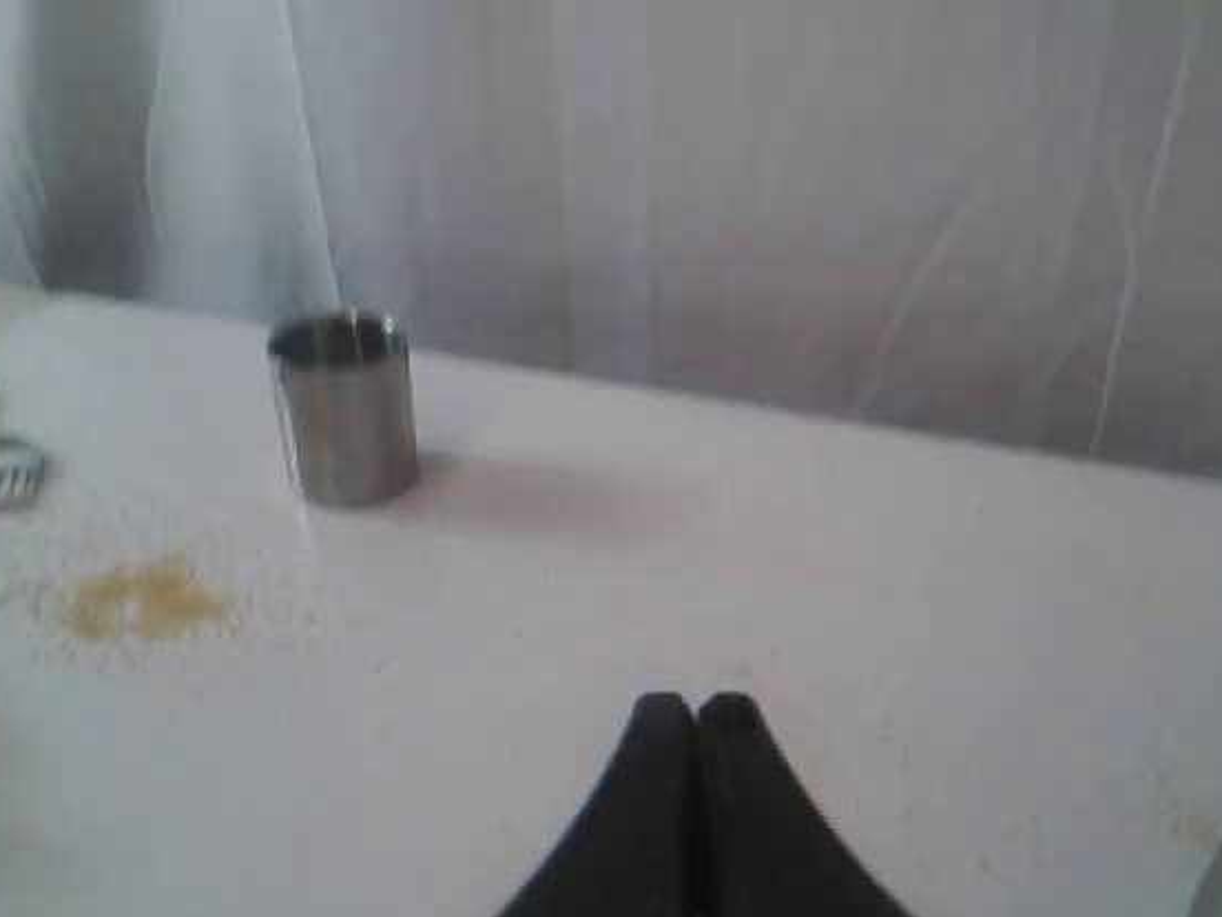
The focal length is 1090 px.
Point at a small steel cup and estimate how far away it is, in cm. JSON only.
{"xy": [319, 382], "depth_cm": 56.1}
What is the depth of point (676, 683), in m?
0.501
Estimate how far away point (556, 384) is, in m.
0.789
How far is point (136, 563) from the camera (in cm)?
55.8
